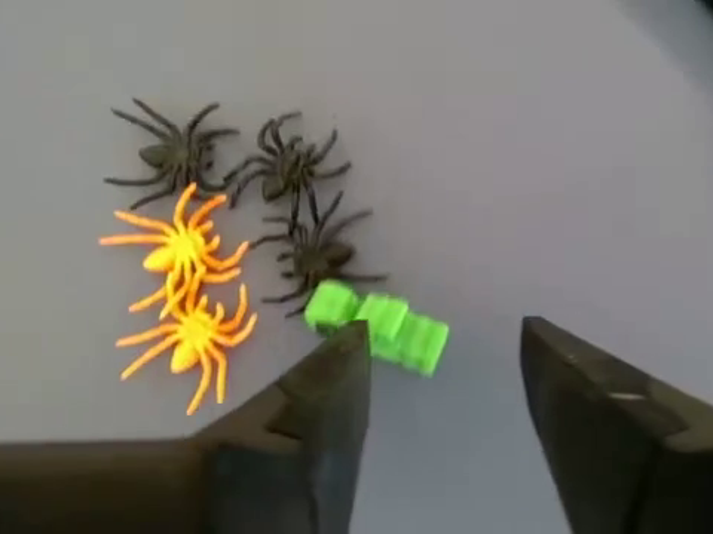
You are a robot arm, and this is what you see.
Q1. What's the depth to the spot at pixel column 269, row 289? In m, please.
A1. 0.129 meters.

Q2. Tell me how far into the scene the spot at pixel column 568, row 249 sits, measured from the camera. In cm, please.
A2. 12.8 centimeters.

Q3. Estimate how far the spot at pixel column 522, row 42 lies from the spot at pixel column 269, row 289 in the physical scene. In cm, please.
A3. 10.1 centimeters.

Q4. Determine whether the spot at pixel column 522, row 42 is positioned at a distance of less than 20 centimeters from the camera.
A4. Yep.

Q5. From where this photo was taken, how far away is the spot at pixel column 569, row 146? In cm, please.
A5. 13.3 centimeters.

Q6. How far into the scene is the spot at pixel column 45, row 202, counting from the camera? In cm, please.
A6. 13.4 centimeters.

